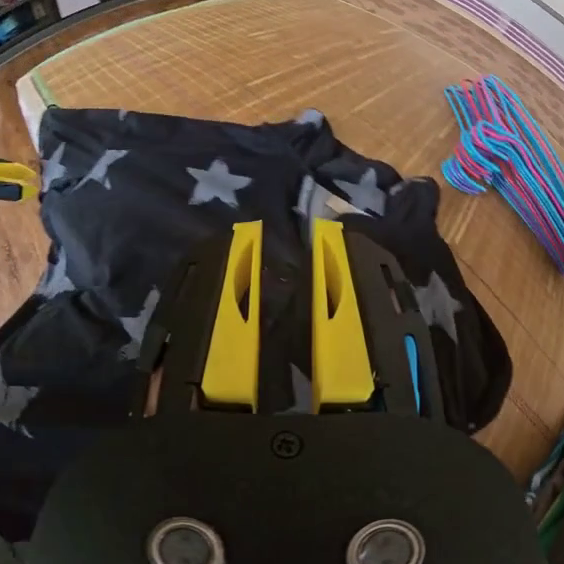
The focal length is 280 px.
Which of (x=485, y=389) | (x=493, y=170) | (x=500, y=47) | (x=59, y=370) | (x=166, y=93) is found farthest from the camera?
(x=500, y=47)

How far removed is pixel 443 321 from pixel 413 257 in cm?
11.0

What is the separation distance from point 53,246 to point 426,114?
2.926 feet

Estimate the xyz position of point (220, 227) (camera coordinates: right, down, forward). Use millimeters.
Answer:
(-87, -75, 382)

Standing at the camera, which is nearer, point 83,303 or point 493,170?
point 83,303

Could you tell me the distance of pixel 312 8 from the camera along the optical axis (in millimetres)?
805

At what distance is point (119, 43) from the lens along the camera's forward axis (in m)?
0.565

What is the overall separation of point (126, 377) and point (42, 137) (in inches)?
19.42

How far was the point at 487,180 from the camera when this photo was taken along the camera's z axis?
0.456 meters

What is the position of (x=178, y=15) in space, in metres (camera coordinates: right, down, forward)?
(-0.387, -0.925, 0.661)

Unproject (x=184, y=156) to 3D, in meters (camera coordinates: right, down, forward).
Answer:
(-0.168, -0.207, 0.424)

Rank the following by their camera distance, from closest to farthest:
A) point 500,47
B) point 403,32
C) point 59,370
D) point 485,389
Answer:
point 59,370, point 485,389, point 403,32, point 500,47

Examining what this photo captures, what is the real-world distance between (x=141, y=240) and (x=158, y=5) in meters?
3.833

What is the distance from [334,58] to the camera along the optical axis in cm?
64.4

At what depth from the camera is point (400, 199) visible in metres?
0.432

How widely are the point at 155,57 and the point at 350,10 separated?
97.3 centimetres

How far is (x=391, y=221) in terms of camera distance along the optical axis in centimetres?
42.5

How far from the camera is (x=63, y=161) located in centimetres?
38.7

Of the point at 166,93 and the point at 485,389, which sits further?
the point at 166,93

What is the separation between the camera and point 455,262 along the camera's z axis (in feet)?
1.353

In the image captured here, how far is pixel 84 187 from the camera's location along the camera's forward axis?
38.1cm

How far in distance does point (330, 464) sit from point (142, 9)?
4092 mm

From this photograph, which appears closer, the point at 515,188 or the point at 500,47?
the point at 515,188
